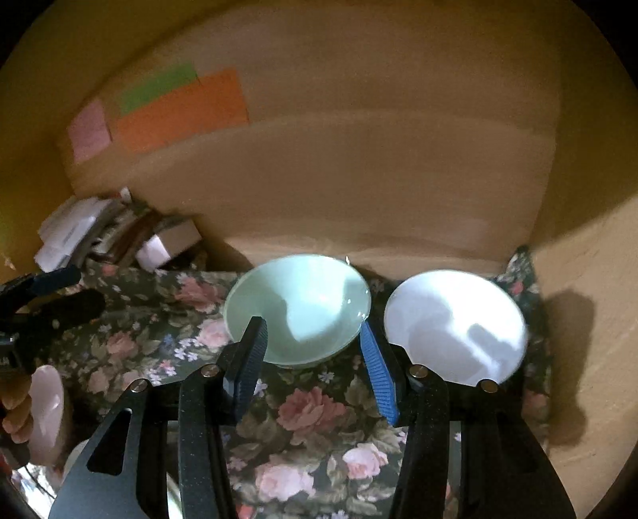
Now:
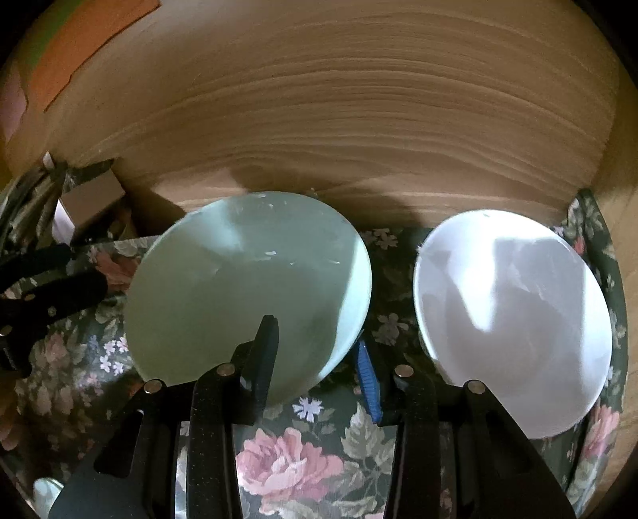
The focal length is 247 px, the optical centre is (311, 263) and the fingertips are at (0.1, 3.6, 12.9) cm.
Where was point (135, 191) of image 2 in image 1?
[210, 239]
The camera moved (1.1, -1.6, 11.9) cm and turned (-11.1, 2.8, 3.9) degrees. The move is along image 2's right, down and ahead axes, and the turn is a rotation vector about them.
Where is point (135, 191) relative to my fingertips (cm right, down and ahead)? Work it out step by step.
Match in image 1: (210, 239)
Lens distortion: too large to triangulate
Depth by eye ≈ 18.9 cm
Right of the camera ≈ -17.2 cm
Down from the camera ≈ -7.0 cm
From the fingertips = (right, down, depth) - fingertips = (-17.2, -7.0, 18.9) - (0.1, 3.6, 12.9) = (-17.3, -10.6, 6.0) cm
Between the fingers? no
